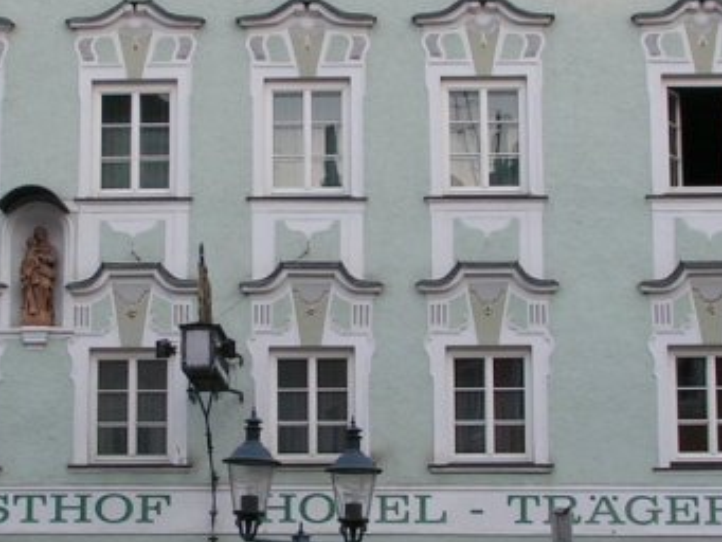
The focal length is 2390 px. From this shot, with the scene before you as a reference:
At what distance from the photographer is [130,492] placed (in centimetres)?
2767

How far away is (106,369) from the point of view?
92.0 feet

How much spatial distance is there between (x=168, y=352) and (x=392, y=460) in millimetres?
2884

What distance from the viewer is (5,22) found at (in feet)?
93.4

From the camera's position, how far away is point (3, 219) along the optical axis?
28.1 meters

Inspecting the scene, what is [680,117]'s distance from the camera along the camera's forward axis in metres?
28.5

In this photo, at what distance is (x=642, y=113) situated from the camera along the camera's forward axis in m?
28.3

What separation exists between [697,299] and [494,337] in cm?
240

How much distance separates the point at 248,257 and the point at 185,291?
850 millimetres

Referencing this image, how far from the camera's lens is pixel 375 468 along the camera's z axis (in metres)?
23.9

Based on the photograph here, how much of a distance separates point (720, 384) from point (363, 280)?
432 centimetres

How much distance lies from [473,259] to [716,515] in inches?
160

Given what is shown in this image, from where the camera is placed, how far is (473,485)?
2764 cm

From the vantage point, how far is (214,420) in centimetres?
2776

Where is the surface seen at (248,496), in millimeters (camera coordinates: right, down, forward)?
(-1082, 2174, 23016)

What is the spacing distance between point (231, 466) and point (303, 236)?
5.42m

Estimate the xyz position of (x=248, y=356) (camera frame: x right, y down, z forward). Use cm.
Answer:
(-131, 100, 2790)

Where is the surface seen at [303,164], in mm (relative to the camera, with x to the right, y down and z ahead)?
(-681, -1274, 28420)
